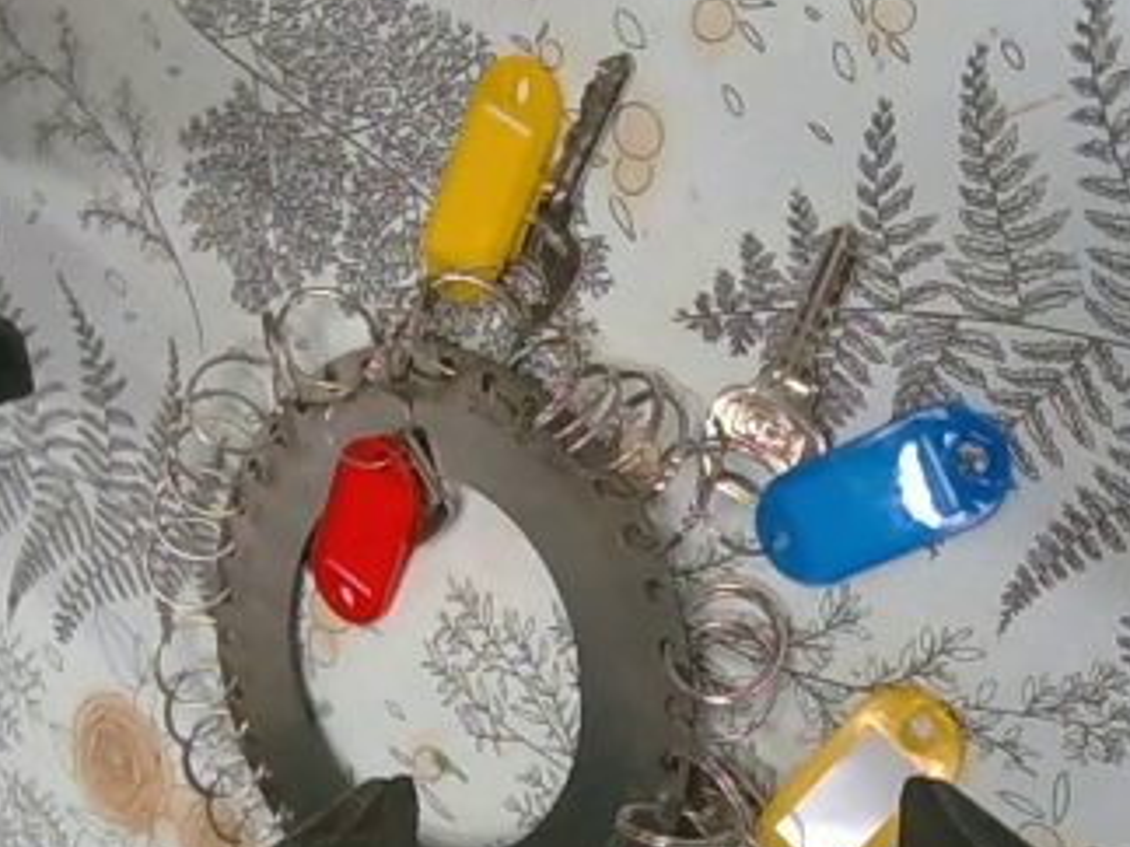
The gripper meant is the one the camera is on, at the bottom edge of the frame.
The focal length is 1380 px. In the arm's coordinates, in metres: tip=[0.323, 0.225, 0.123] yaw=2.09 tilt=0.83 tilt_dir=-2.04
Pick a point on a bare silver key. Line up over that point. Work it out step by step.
Bare silver key: pixel (551, 257)
Spot straight below the gripper: (983, 629)
Offset right in the image ≈ -0.088 m
Offset up in the image ≈ 0.065 m
Image right, in the arm's axes = (cos(yaw), sin(yaw)) = (cos(2.09), sin(2.09)) = (-0.496, 0.868)
Image up, in the arm's axes = (-sin(yaw), cos(yaw)) = (-0.868, -0.496)
Move = offset right × image right + offset up × image up = -0.088 × (-0.496, 0.868) + 0.065 × (-0.868, -0.496) = (-0.013, -0.109) m
Goal = tip + move = (0.323, 0.225) + (-0.013, -0.109) = (0.310, 0.116) m
Distance to move = √((-0.013)² + (-0.109)²) = 0.110 m
Lined up before the move (within 0.02 m)? 0.110 ≥ 0.02, so no
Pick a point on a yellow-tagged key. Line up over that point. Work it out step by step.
Yellow-tagged key: pixel (830, 824)
Spot straight below the gripper: (983, 629)
Offset right in the image ≈ -0.028 m
Offset up in the image ≈ -0.041 m
Image right, in the arm's axes = (cos(yaw), sin(yaw)) = (cos(2.09), sin(2.09)) = (-0.496, 0.868)
Image up, in the arm's axes = (-sin(yaw), cos(yaw)) = (-0.868, -0.496)
Move = offset right × image right + offset up × image up = -0.028 × (-0.496, 0.868) + (-0.041) × (-0.868, -0.496) = (0.049, -0.004) m
Goal = tip + move = (0.323, 0.225) + (0.049, -0.004) = (0.372, 0.221) m
Distance to move = √(0.049² + (-0.004)²) = 0.049 m
Lined up before the move (within 0.02 m)? 0.049 ≥ 0.02, so no
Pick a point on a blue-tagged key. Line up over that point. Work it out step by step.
Blue-tagged key: pixel (925, 477)
Spot straight below the gripper: (983, 629)
Offset right in the image ≈ -0.009 m
Offset up in the image ≈ 0.027 m
Image right, in the arm's axes = (cos(yaw), sin(yaw)) = (cos(2.09), sin(2.09)) = (-0.496, 0.868)
Image up, in the arm's axes = (-sin(yaw), cos(yaw)) = (-0.868, -0.496)
Move = offset right × image right + offset up × image up = -0.009 × (-0.496, 0.868) + 0.027 × (-0.868, -0.496) = (-0.019, -0.021) m
Goal = tip + move = (0.323, 0.225) + (-0.019, -0.021) = (0.304, 0.204) m
Distance to move = √((-0.019)² + (-0.021)²) = 0.028 m
Lined up before the move (within 0.02 m)? 0.028 ≥ 0.02, so no
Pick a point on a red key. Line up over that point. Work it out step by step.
Red key: pixel (372, 512)
Spot straight below the gripper: (983, 629)
Offset right in the image ≈ -0.133 m
Offset up in the image ≈ 0.013 m
Image right, in the arm's axes = (cos(yaw), sin(yaw)) = (cos(2.09), sin(2.09)) = (-0.496, 0.868)
Image up, in the arm's axes = (-sin(yaw), cos(yaw)) = (-0.868, -0.496)
Move = offset right × image right + offset up × image up = -0.133 × (-0.496, 0.868) + 0.013 × (-0.868, -0.496) = (0.055, -0.122) m
Goal = tip + move = (0.323, 0.225) + (0.055, -0.122) = (0.378, 0.103) m
Distance to move = √(0.055² + (-0.122)²) = 0.134 m
Lined up before the move (within 0.02 m)? 0.134 ≥ 0.02, so no
